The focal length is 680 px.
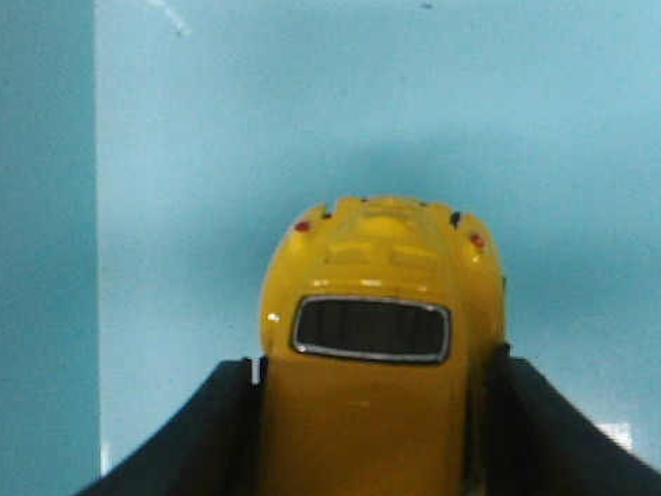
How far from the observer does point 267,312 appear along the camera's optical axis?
12.1 cm

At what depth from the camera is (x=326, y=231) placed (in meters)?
0.124

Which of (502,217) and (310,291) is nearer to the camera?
(310,291)

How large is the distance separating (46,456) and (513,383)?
15.7 cm

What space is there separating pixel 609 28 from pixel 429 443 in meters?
0.172

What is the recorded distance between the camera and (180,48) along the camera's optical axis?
244 mm

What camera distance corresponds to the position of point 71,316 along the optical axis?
0.224 meters

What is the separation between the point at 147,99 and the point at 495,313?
0.542 ft

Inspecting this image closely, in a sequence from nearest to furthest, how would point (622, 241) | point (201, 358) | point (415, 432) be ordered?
point (415, 432) < point (622, 241) < point (201, 358)

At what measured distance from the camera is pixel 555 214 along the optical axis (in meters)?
0.221

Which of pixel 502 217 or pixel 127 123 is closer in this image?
pixel 502 217

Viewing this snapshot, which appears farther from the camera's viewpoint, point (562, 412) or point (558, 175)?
point (558, 175)

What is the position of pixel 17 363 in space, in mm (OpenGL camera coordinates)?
(-87, -32, -198)

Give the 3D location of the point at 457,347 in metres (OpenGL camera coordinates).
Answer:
(0.020, -0.016, -0.109)

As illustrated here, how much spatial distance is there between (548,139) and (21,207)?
6.39 inches

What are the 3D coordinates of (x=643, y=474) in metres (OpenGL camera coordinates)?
(0.036, -0.026, -0.078)

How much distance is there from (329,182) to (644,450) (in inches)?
5.29

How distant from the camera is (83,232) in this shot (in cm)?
23.2

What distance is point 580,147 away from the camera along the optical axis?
221 mm

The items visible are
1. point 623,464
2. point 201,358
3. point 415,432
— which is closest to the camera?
point 623,464

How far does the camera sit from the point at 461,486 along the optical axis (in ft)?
0.365

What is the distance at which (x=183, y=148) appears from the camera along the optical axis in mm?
242

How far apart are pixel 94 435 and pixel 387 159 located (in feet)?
0.440
